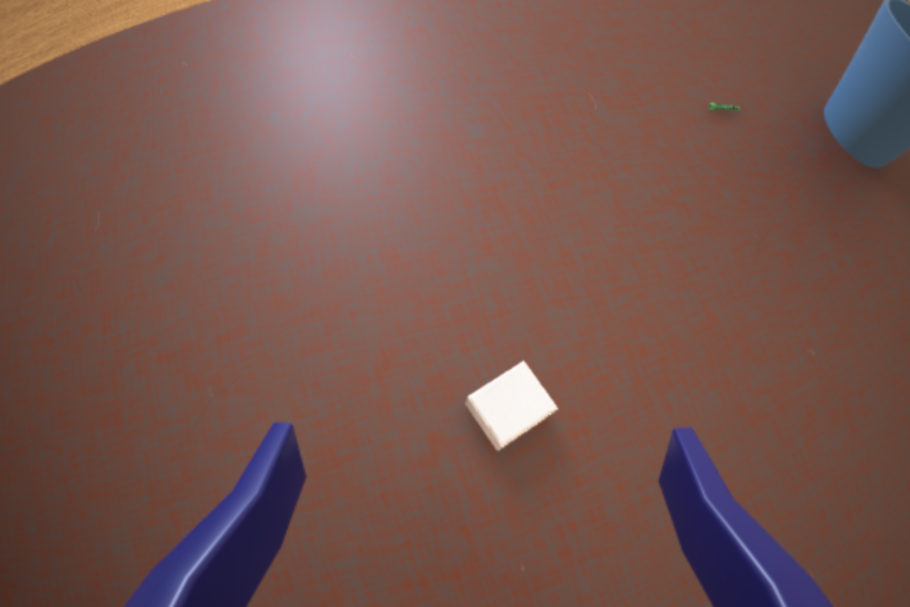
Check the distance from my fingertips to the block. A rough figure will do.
3 inches
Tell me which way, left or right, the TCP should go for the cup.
right
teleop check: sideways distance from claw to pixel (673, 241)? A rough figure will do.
4 inches right
